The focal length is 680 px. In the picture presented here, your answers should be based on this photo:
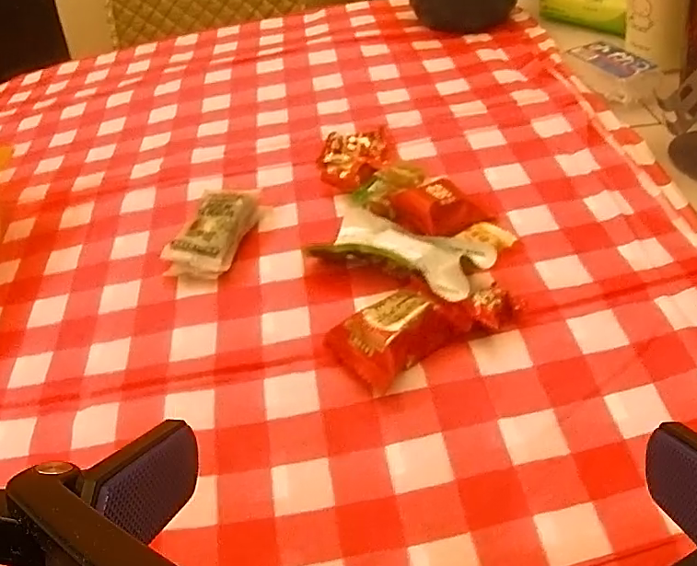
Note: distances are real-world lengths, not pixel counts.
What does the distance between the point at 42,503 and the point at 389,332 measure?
0.269 metres

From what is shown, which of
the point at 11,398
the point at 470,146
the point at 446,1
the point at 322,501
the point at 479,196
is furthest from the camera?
the point at 446,1

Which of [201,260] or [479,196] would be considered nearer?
[201,260]

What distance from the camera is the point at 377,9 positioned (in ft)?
2.637

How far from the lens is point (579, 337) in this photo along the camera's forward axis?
1.167ft

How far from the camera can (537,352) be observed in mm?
352

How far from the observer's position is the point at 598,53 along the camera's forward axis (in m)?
0.570

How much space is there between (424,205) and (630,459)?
202 mm

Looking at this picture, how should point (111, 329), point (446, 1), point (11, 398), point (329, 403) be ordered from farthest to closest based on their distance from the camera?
point (446, 1) → point (111, 329) → point (11, 398) → point (329, 403)

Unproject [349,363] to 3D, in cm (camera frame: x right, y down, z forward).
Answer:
(0.0, 4.2, 36.1)

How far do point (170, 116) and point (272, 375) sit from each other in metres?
0.373

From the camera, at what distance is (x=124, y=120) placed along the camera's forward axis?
658mm

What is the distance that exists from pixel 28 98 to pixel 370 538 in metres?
0.724

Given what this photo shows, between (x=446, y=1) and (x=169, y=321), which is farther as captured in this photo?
(x=446, y=1)

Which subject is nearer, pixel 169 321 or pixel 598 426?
pixel 598 426

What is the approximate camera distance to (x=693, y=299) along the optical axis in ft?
1.181

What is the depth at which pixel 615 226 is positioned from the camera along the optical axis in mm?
422

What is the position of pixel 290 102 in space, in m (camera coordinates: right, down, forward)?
(-0.056, -0.167, 0.626)

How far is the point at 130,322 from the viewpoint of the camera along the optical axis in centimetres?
42.0

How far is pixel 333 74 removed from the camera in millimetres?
663

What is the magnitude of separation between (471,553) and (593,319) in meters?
0.156

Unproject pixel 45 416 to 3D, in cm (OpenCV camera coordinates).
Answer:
(-17.6, 7.7, 36.6)

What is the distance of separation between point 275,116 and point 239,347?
11.42 inches
